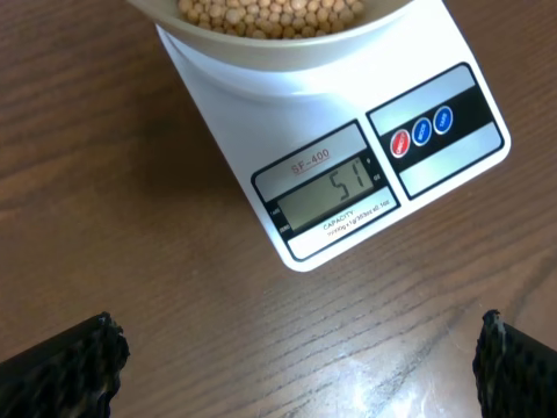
Estimate the camera's range to the point at (533,123).
Answer: Somewhere near 22.1 centimetres.
Along the viewing direction, how far away is the point at (296,252)?
Answer: Close to 21.2 centimetres.
Find the real distance, not the image one, between the point at (533,123) and the point at (526,59).
Answer: Just about 4.1 centimetres.
What is the depth value of the point at (526,59)?
Answer: Close to 22.4 centimetres.
how far between the point at (335,303) and the point at (518,131)
Answer: Estimated: 15.3 centimetres.
